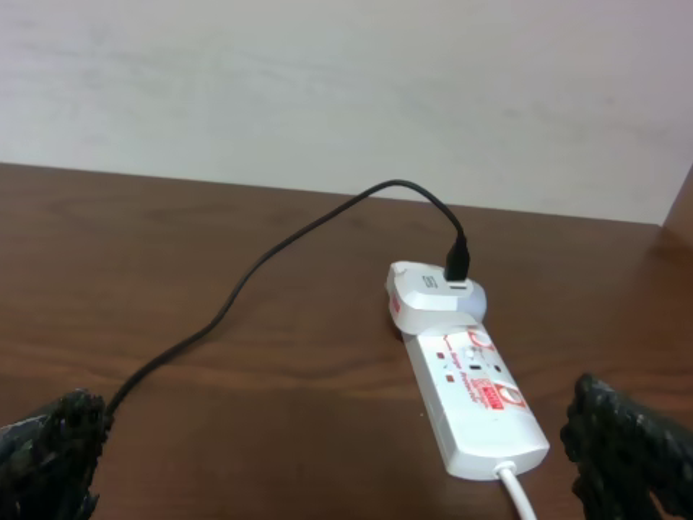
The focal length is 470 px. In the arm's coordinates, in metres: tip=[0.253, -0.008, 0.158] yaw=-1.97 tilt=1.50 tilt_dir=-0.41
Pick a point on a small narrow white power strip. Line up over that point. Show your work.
Small narrow white power strip: at (491, 439)
Spot straight below the gripper: below the image
Error right in the image ~ 0.113 m
Error up in the image ~ 0.121 m
Image right, in the arm's axes = (cos(yaw), sin(yaw)) = (cos(-1.97), sin(-1.97)) = (-0.389, -0.921)
Image up, in the arm's axes = (-sin(yaw), cos(yaw)) = (0.921, -0.389)
Move = error right * image right + error up * image up = 0.113 * (-0.389, -0.921) + 0.121 * (0.921, -0.389) = (0.067, -0.151) m
Goal = tip + move = (0.253, -0.008) + (0.067, -0.151) = (0.320, -0.159) m
Length of the move = sqrt(0.067**2 + (-0.151)**2) = 0.165 m
Lined up before moving (within 0.02 m)? 0.165 >= 0.02, so no
